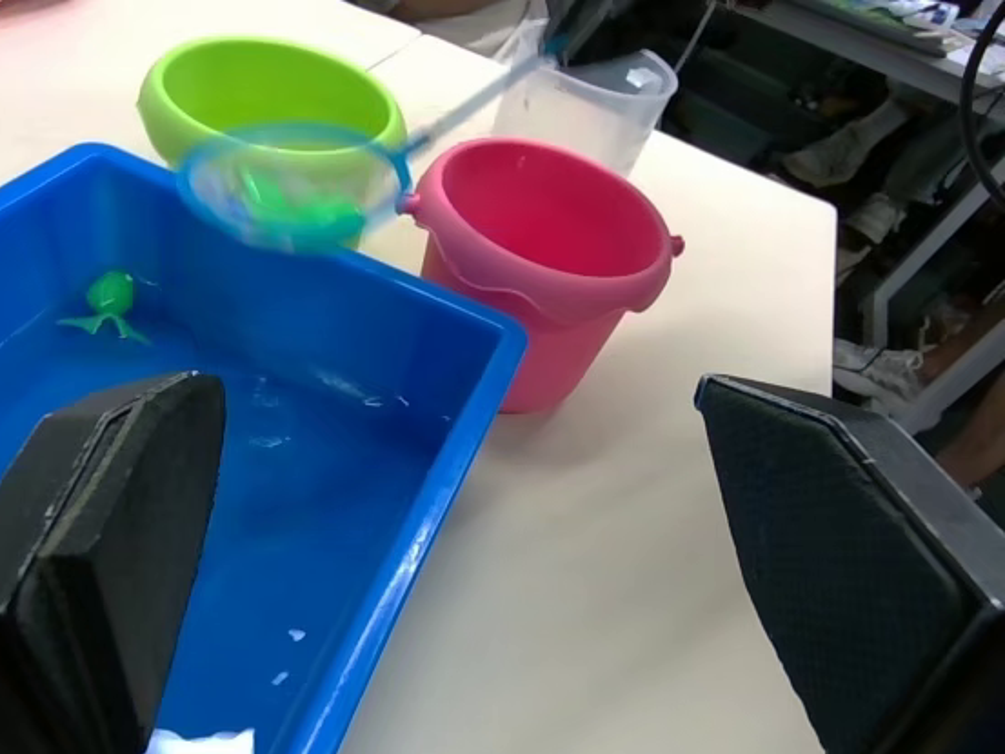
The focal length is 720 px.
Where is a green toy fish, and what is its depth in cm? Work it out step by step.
Position in the image: (113, 300)
Endpoints: (103, 326), (112, 270)
Size in the image = √((112 - 103)² + (326 - 270)²) = 57 px
Physical size ≈ 2.4 cm
Depth = focal length · physical size / size in the image = 720 · 2.4 / 57 = 30.3 cm
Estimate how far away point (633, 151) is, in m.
0.417
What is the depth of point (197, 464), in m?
0.085
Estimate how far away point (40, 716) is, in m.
0.060
